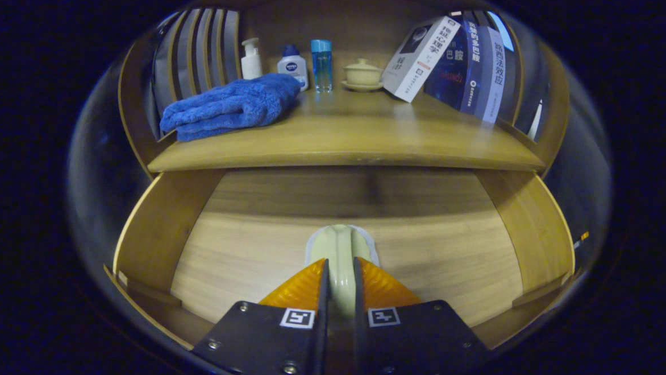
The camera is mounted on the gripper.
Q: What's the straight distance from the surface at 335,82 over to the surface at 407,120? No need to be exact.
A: 276 mm
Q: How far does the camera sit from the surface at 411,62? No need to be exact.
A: 210 mm
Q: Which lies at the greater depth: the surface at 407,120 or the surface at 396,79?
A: The surface at 396,79
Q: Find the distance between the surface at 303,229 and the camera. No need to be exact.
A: 221 mm
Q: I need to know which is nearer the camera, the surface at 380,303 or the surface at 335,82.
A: The surface at 380,303
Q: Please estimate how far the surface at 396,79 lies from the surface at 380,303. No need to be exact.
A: 344 mm
